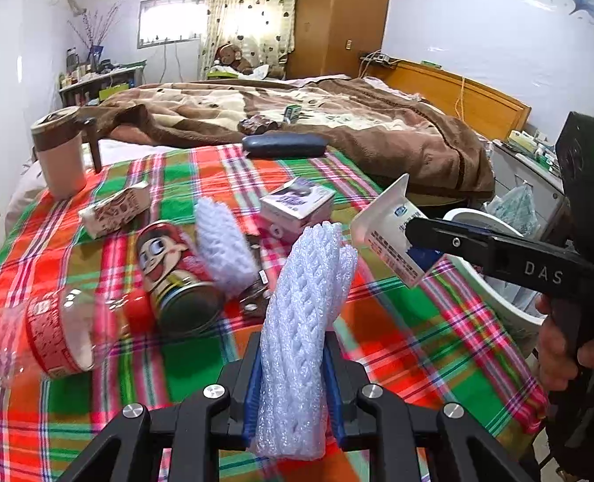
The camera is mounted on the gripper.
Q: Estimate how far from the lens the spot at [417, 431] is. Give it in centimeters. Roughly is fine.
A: 6 centimeters
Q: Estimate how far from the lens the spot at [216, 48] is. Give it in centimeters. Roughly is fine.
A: 201 centimeters
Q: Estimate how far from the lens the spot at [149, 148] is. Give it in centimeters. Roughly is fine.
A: 64 centimeters
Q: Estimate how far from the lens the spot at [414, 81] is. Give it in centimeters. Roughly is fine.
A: 157 centimeters
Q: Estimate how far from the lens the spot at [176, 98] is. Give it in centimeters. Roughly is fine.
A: 98 centimeters
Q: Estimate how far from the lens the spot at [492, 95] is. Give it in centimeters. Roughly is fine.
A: 108 centimeters
